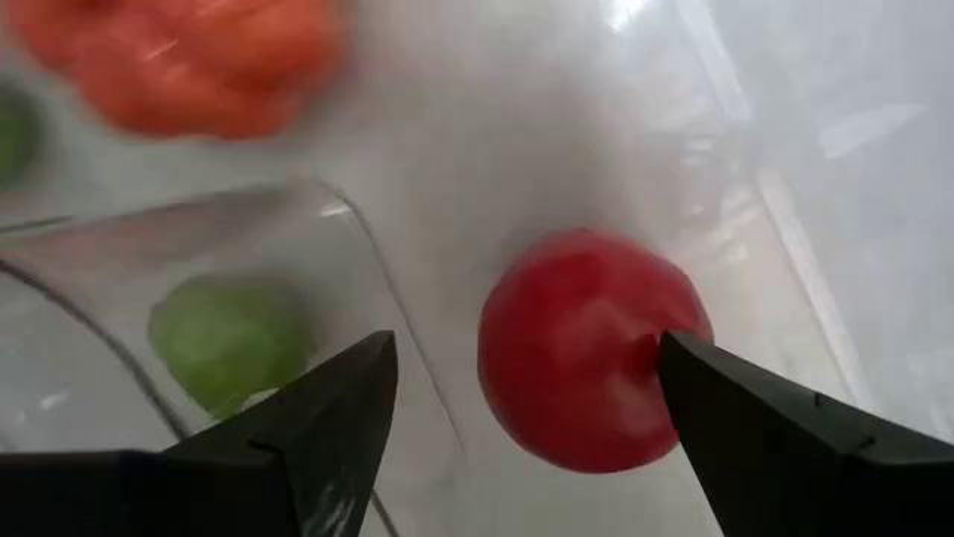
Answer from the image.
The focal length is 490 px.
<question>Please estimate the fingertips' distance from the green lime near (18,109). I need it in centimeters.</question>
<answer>19.0 cm.</answer>
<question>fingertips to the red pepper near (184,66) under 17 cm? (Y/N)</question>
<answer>Y.</answer>
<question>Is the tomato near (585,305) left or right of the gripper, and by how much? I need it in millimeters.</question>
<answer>14 mm right.</answer>
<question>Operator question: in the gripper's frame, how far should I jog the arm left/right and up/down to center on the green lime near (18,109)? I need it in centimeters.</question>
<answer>16.8 cm left, 5.0 cm up.</answer>
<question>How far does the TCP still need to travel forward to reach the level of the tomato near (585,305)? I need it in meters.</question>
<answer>0.011 m.</answer>
